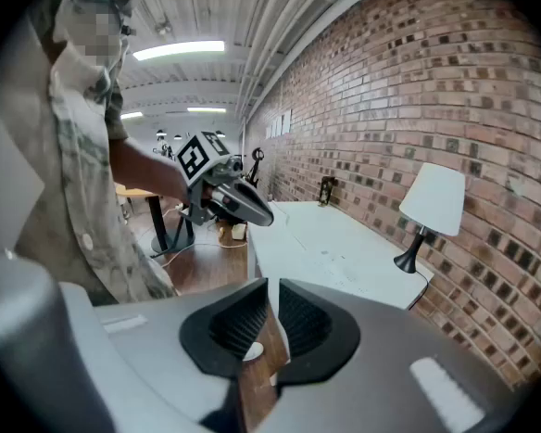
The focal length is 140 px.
Relative to the camera, is the surface at 333,252 nearer than the surface at 263,82? Answer yes or no. Answer: yes
what depth is the surface at 299,187 at Answer: 4.4 feet
How far away from the viewer does the surface at 214,235 sit? Answer: 5.8 feet
Which is nearer to the camera, would you say: the surface at 399,177 or the surface at 268,186? Answer: the surface at 399,177
The surface at 202,219 — depth? Answer: 0.7 feet
